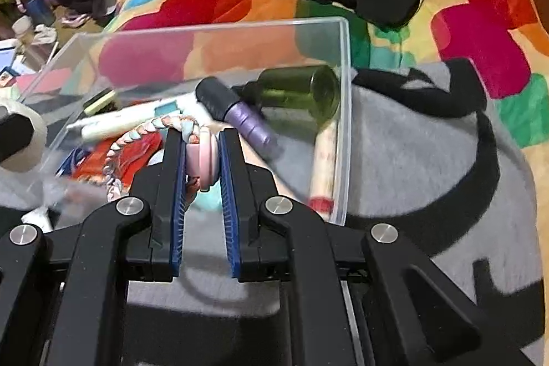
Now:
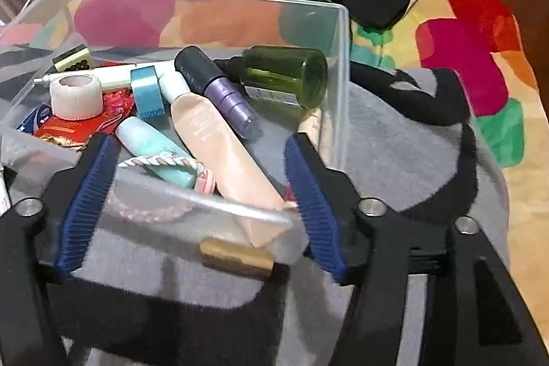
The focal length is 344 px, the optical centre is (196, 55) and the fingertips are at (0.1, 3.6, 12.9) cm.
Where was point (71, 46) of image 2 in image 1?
[99, 89]
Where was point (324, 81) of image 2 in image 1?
[336, 93]
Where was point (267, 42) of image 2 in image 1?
[281, 62]
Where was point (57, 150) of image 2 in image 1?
[94, 189]
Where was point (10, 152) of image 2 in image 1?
[52, 195]
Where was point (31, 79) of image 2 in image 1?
[64, 126]
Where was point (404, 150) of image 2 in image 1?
[421, 146]
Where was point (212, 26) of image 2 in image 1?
[229, 53]
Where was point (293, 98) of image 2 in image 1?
[307, 113]
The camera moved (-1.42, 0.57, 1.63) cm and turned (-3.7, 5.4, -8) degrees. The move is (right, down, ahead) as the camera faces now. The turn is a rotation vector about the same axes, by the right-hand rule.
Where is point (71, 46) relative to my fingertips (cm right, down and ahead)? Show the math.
In image 1: (99, 89)
Lens distortion: too large to triangulate
Depth by eye ≈ 32.2 cm
Right of the camera ≈ -12.3 cm
Down from the camera ≈ -0.9 cm
Offset = (right, down, depth) − fingertips = (-12.3, -0.9, 32.2) − (0.1, 3.6, 12.9) = (-12.4, -4.5, 19.3) cm
Between the fingers? no
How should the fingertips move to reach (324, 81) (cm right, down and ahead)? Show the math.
In image 1: (336, 93)
Lens distortion: small
With the camera's turn undone = (336, 93) rotated by (3.7, -5.4, 8) degrees = (294, 86)
Shift in x = 294 − 324 = -30 px
Pixels from centre = 294 − 196 = 98 px
Depth = (focal length × move right − pixels from centre × move ahead) ÷ shift = (344 × (-1.42) − 98 × 1.63) ÷ (-30) = (-488.48 − 159.74) ÷ (-30) = -648.22 ÷ (-30) = 21.6 cm
Right of the camera ≈ 8.5 cm
Down from the camera ≈ 1.7 cm
Offset = (right, down, depth) − fingertips = (8.5, 1.7, 21.6) − (0.1, 3.6, 12.9) = (8.4, -1.9, 8.7) cm
Between the fingers? no
